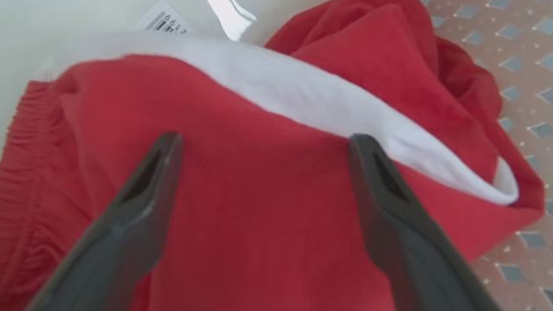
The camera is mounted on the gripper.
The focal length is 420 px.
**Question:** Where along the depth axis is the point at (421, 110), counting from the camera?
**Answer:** 130 mm.

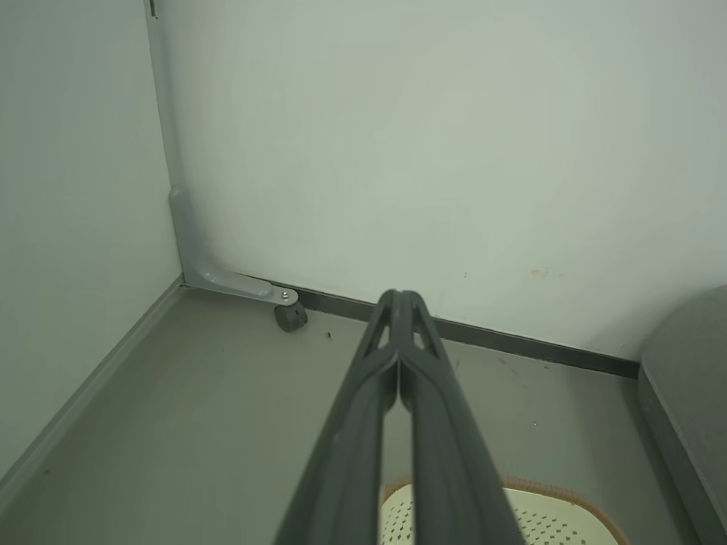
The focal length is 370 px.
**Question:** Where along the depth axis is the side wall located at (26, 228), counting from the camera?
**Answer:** 391 mm.

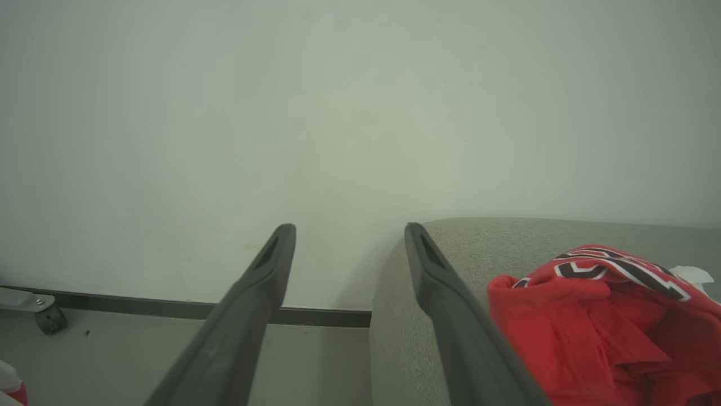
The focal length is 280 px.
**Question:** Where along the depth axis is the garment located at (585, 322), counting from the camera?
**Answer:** 147 mm.

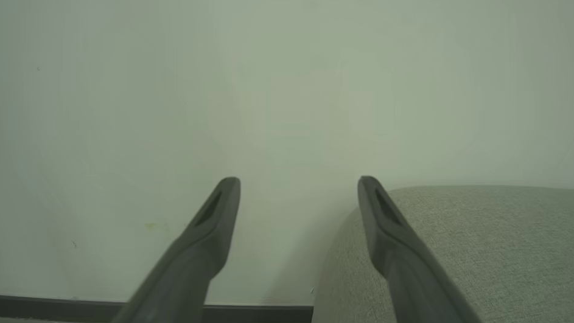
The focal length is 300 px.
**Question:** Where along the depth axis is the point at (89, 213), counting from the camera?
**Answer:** 424 mm.

